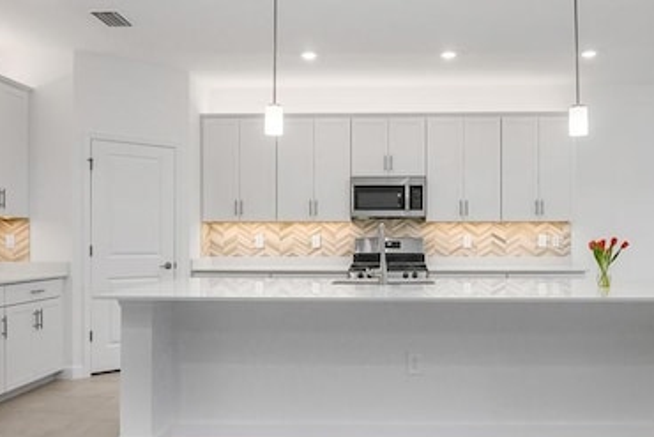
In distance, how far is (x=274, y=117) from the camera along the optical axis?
344 centimetres

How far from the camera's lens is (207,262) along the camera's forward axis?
612 centimetres

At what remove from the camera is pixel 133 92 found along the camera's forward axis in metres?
5.57

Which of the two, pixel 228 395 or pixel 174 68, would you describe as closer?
pixel 228 395

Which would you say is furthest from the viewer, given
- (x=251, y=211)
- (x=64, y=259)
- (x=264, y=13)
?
(x=251, y=211)

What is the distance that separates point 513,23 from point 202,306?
9.74 feet

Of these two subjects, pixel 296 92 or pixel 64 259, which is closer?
pixel 64 259

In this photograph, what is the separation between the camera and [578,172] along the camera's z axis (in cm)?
599

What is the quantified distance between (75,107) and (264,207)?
1.92m

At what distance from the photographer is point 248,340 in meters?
3.48

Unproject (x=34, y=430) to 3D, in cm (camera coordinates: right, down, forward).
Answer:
(-179, 131, 378)

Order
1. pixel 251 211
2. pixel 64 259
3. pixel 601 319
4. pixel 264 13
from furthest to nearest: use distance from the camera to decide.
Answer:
pixel 251 211 → pixel 64 259 → pixel 264 13 → pixel 601 319

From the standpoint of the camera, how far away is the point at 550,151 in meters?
5.81

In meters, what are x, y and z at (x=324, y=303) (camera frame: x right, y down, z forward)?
(-0.01, 0.49, 3.35)

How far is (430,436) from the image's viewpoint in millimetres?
3339

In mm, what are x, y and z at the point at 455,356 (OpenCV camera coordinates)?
(752, 806, 3345)

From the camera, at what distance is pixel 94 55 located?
17.6ft

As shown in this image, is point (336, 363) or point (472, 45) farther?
point (472, 45)

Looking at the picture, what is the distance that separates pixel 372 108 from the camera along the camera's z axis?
6231mm

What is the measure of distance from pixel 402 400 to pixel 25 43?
4254 millimetres

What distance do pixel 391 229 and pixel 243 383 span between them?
3052 millimetres

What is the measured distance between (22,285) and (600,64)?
5.18 meters

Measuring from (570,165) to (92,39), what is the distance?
14.8 ft
